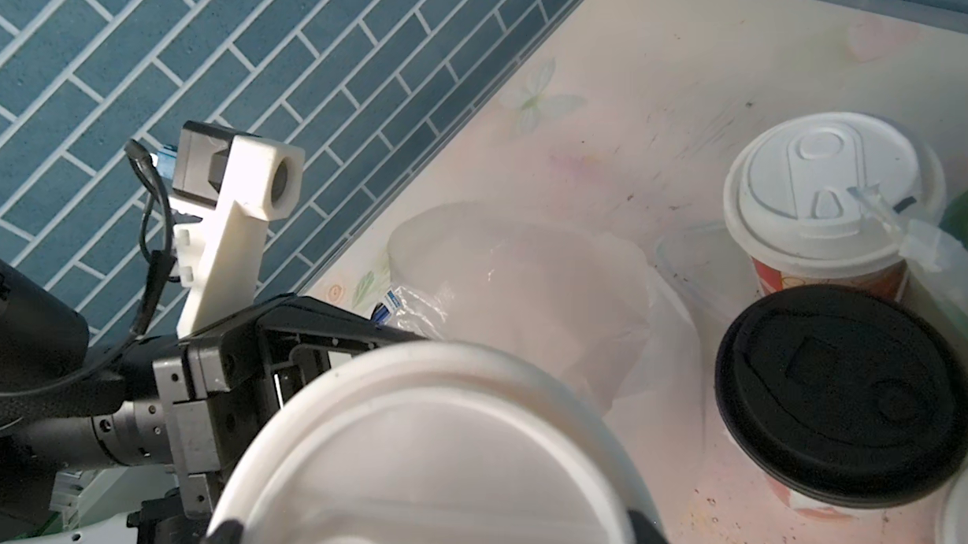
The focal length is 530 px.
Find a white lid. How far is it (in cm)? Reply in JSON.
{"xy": [413, 494], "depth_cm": 8.4}
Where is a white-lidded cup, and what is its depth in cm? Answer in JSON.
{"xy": [806, 234], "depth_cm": 25.5}
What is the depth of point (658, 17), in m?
0.618
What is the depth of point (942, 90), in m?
0.427
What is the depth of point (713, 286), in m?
0.444
